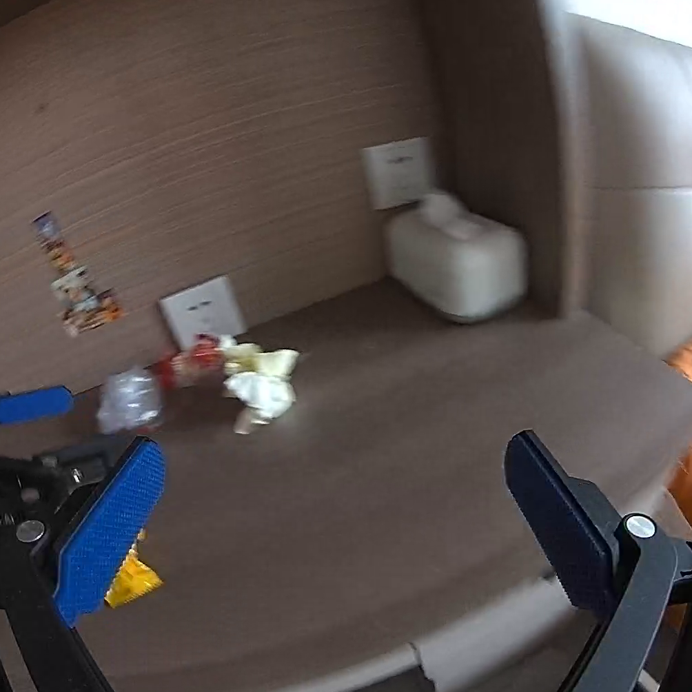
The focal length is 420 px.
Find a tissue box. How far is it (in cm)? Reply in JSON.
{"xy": [467, 267], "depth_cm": 42.1}
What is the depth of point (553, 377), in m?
0.35
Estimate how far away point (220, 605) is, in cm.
23.9
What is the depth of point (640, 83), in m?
0.42
